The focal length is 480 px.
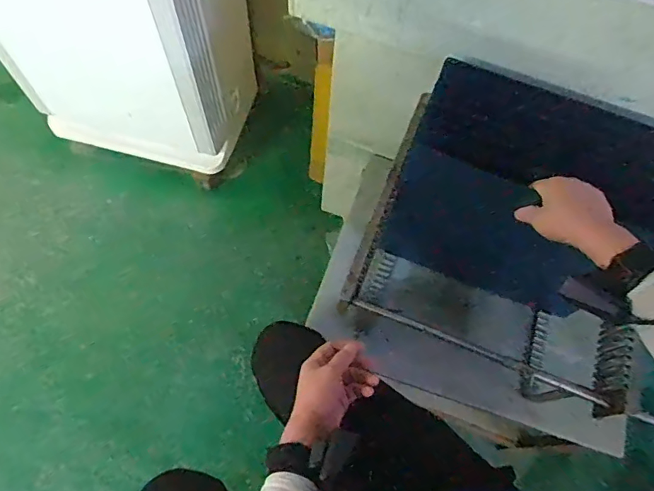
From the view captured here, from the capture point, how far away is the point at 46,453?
1.281 metres

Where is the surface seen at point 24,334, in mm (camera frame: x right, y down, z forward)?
(-887, 260, 1423)

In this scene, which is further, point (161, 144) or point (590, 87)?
point (161, 144)

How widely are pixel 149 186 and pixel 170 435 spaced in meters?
0.810

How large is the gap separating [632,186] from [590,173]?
58 millimetres

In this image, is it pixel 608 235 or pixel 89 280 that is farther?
pixel 89 280

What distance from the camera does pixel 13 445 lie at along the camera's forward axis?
50.48 inches

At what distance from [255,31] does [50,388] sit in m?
1.382

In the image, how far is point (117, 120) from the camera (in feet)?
5.005

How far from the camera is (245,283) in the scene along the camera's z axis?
5.220ft

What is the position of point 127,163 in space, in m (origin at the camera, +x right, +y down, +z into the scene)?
(-0.680, -0.278, 1.644)

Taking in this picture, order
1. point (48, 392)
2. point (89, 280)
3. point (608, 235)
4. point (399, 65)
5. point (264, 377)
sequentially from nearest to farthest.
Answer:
point (608, 235) < point (264, 377) < point (399, 65) < point (48, 392) < point (89, 280)

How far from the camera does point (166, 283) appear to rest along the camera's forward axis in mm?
1625

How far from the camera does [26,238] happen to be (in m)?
1.559

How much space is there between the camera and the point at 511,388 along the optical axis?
85.2 cm

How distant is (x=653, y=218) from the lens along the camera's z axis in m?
0.708

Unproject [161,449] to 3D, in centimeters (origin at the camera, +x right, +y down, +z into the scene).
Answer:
(-44.4, 54.7, 129.6)

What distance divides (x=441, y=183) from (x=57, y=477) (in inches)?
48.00

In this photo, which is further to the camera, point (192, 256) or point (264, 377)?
point (192, 256)

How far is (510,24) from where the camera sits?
725 mm

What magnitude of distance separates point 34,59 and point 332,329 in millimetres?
1156

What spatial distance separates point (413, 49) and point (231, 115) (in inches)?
36.83

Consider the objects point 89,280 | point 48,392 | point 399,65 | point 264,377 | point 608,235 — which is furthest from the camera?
point 89,280
